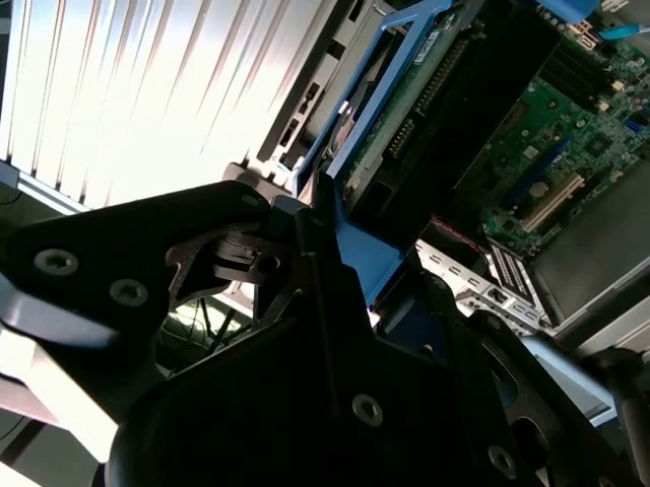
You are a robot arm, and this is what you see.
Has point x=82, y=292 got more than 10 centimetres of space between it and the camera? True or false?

False

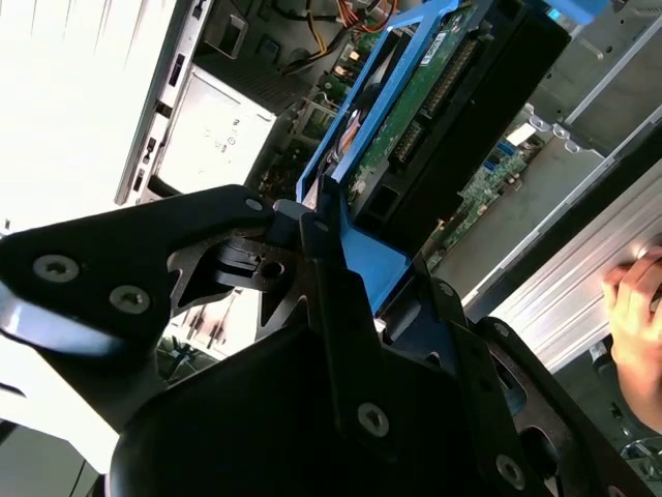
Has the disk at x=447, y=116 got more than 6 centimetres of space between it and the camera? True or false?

True

